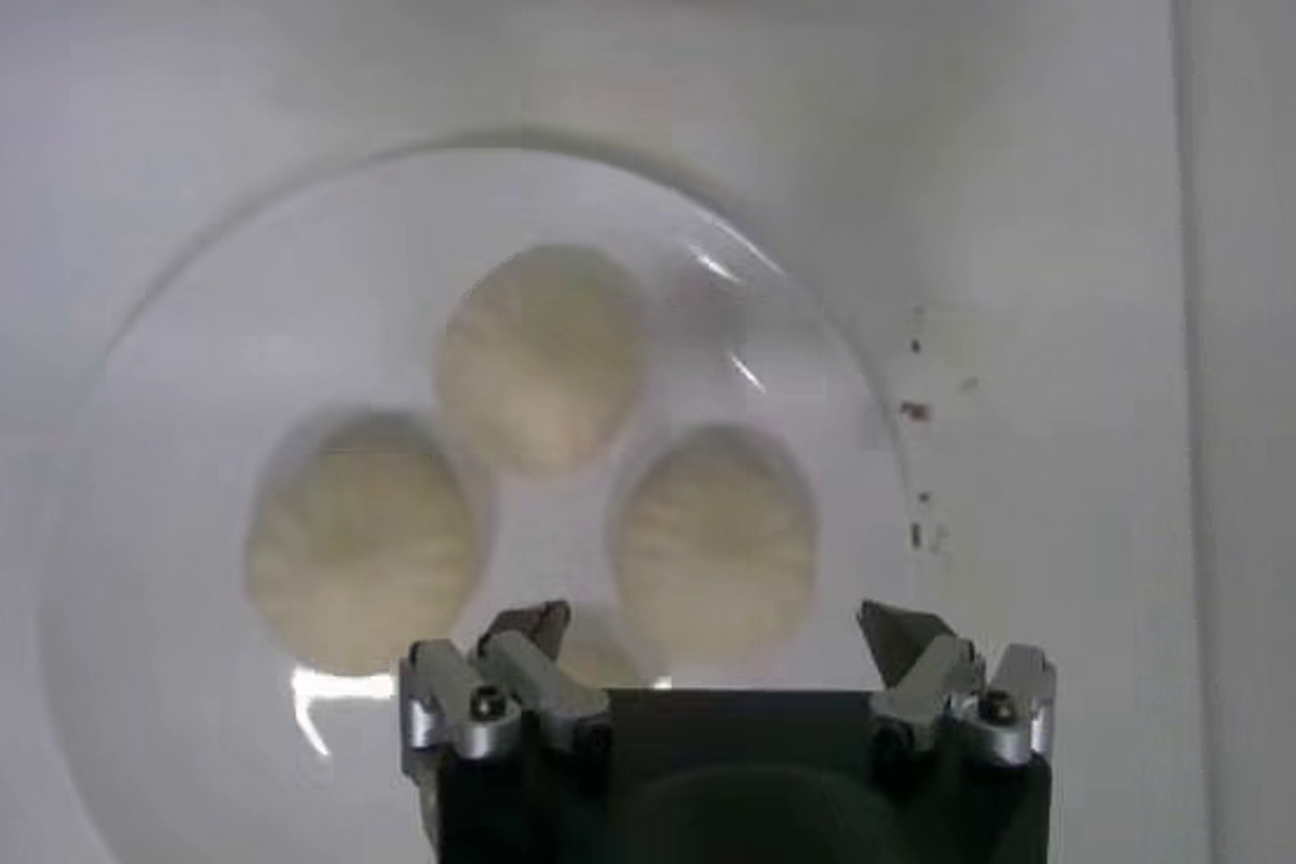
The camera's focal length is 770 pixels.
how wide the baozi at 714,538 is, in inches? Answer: roughly 3.5in
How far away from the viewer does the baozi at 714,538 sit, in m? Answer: roughly 0.321m
